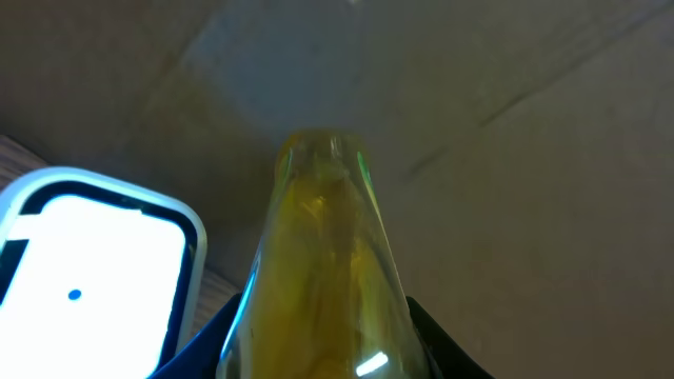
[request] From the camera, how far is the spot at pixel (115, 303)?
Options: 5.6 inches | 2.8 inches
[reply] 5.6 inches
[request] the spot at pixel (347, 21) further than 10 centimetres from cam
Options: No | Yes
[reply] Yes
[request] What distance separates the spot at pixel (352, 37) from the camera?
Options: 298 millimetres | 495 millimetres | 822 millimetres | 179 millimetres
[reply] 179 millimetres
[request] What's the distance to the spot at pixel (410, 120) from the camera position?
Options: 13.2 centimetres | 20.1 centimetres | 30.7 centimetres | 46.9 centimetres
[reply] 20.1 centimetres
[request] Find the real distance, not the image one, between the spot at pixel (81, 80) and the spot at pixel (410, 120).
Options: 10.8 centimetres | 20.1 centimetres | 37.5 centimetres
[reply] 20.1 centimetres
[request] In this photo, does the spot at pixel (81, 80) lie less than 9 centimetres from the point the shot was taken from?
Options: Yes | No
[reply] No
